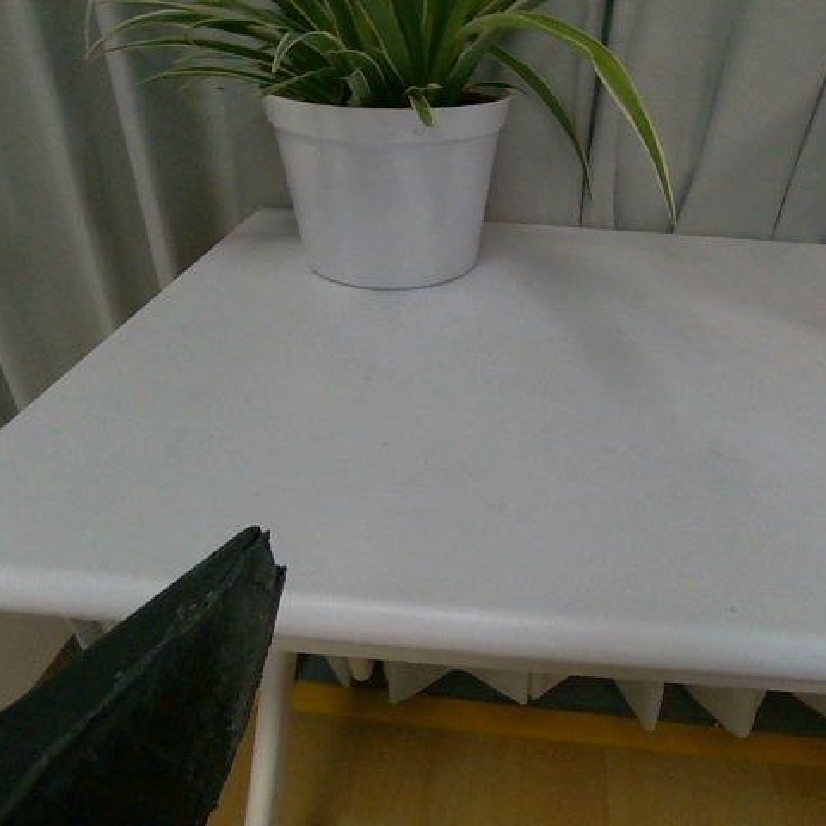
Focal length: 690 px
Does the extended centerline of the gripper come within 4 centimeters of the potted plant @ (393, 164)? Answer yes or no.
no
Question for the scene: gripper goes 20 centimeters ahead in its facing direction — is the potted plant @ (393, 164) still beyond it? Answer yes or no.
yes
